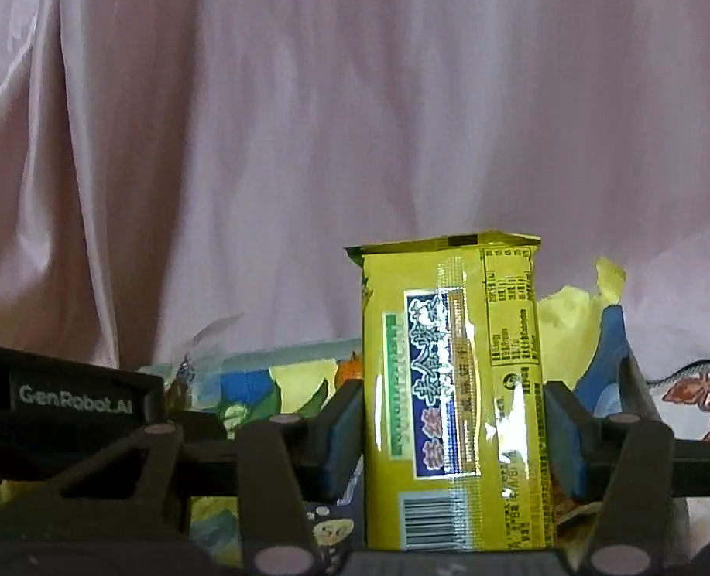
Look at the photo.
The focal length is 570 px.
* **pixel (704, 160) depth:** 36.1 centimeters
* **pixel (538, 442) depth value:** 12.4 centimeters
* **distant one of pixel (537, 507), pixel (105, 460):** pixel (537, 507)
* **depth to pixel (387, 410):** 13.4 centimeters
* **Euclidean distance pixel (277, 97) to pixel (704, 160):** 32.3 centimeters
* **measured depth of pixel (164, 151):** 42.6 centimeters
